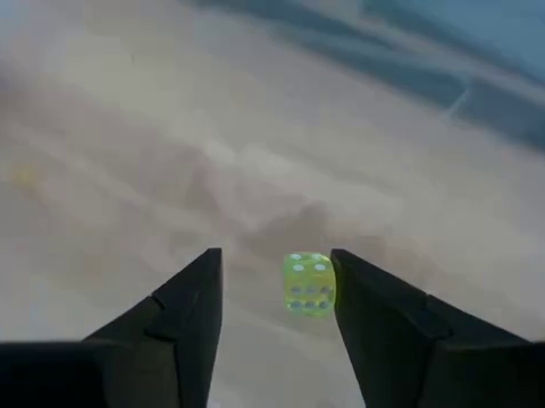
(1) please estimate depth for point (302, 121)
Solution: 10.5 inches
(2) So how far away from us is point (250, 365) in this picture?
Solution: 10.2 inches
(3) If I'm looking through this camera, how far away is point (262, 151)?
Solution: 10.6 inches
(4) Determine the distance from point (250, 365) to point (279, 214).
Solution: 4.3 inches
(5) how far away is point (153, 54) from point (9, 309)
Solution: 9.2 inches
